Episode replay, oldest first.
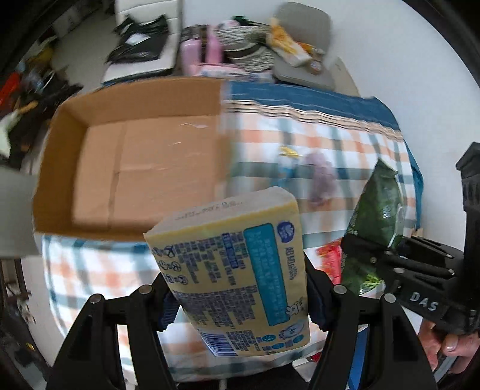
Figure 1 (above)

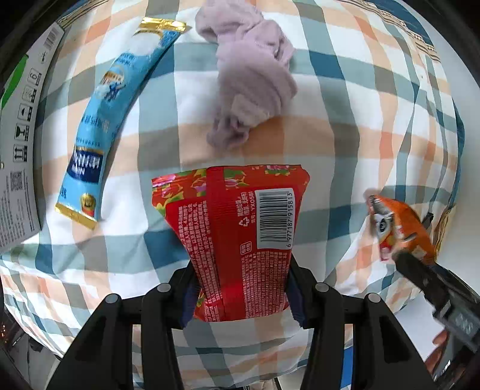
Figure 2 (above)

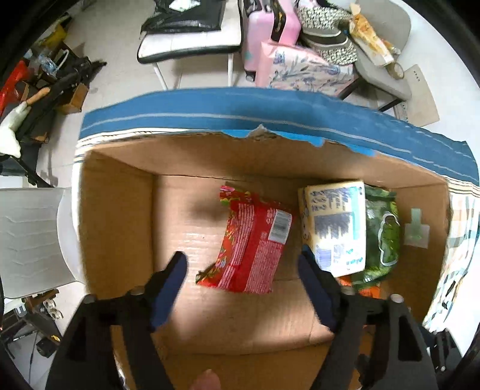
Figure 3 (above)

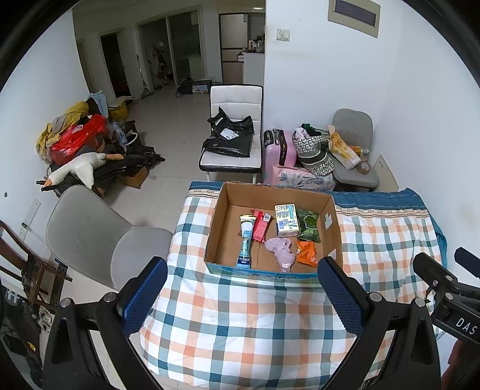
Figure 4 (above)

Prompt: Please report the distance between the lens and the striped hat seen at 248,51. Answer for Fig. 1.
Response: Roughly 71.0 cm from the viewpoint.

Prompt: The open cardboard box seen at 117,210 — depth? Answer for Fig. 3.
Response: I'd estimate 11.7 cm.

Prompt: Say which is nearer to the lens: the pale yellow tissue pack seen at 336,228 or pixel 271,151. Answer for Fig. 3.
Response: Pixel 271,151, by the look of it.

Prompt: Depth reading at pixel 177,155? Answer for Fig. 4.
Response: I'd estimate 196.1 cm.

